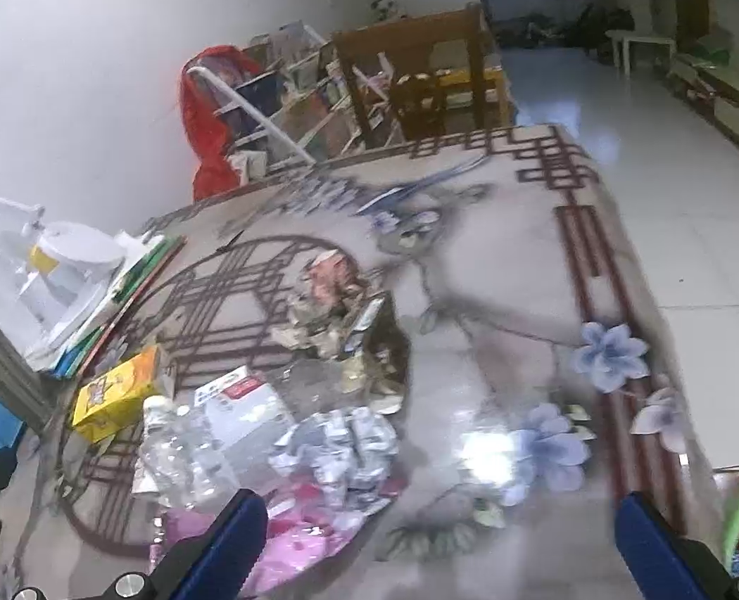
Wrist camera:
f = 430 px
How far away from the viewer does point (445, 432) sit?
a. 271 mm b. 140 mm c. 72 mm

a. 271 mm

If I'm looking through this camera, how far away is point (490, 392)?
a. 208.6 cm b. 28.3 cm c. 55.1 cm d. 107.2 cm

b. 28.3 cm

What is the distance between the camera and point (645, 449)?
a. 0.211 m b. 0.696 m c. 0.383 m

a. 0.211 m

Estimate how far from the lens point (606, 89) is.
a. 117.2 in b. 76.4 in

a. 117.2 in

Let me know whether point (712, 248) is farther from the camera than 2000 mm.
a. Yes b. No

b. No

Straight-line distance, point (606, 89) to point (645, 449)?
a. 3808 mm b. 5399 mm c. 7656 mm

a. 3808 mm

